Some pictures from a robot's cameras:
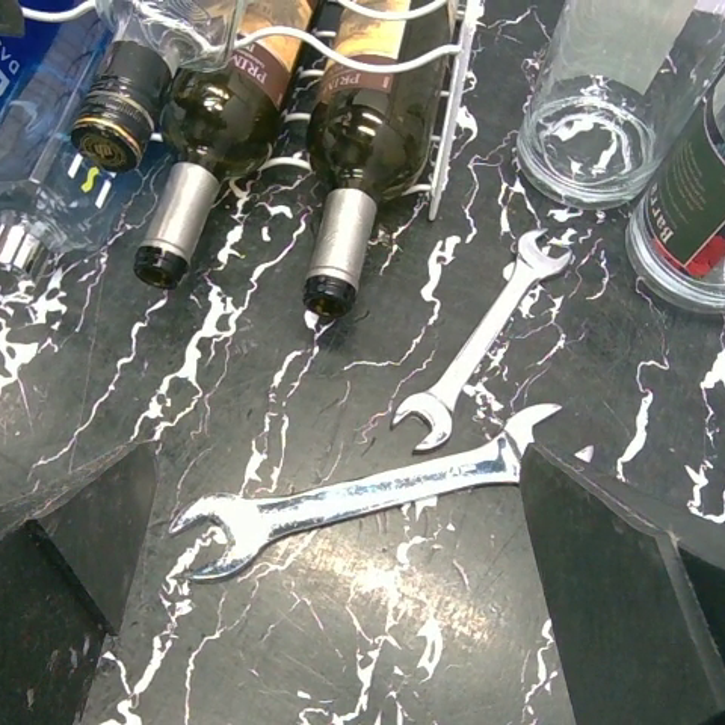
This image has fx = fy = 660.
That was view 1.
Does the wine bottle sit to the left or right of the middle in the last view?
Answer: left
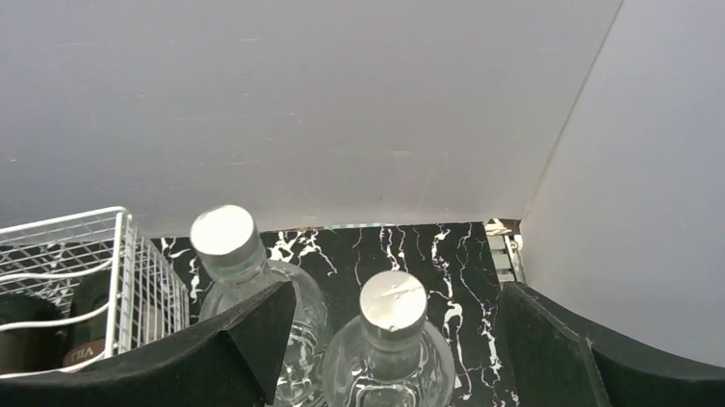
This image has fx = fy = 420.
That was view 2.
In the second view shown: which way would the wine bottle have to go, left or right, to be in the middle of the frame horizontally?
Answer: right
